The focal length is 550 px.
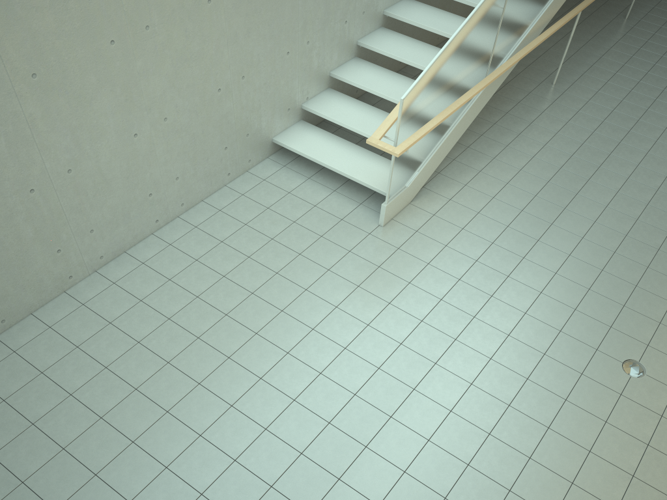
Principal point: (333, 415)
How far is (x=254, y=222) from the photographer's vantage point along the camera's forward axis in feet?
17.0

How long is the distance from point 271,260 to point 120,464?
7.45ft

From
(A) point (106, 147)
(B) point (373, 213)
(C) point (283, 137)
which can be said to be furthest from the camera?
(C) point (283, 137)

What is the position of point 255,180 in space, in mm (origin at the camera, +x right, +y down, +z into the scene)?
(-784, -2372, 5570)

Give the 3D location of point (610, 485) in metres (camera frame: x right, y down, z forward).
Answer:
(1.92, 0.48, 3.83)

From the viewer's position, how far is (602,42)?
7803 mm

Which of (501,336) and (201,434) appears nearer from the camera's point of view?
(201,434)

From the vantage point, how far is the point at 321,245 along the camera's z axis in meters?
5.07

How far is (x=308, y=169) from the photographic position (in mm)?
5717

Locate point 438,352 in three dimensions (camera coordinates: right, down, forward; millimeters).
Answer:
(840, -504, 4420)

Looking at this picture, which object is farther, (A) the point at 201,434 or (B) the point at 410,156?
(B) the point at 410,156

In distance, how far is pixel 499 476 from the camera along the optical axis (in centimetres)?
382

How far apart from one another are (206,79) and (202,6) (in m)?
0.52

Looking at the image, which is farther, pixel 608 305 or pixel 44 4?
pixel 608 305

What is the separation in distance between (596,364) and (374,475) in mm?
2115

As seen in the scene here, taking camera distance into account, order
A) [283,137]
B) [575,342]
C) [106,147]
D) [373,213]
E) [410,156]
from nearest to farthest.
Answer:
[106,147] → [575,342] → [410,156] → [373,213] → [283,137]

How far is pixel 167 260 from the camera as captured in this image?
4.85 metres

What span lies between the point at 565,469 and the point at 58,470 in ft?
11.3

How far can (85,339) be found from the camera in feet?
14.1

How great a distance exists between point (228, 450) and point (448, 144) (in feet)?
12.7

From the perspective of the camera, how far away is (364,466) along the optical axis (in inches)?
150

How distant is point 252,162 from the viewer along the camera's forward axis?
565 cm

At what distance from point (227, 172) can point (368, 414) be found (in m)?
3.03
